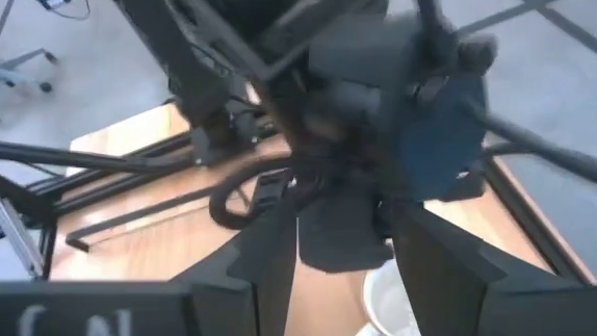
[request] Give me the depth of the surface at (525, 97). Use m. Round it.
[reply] Roughly 1.56 m.
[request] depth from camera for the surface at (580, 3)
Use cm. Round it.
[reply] I'd estimate 180 cm.
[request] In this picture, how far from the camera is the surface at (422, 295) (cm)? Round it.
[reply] Depth: 8 cm.
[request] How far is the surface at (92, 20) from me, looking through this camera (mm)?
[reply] Approximately 2912 mm.
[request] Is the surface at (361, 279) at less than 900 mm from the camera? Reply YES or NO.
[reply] YES
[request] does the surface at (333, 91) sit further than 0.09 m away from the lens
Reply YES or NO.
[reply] YES
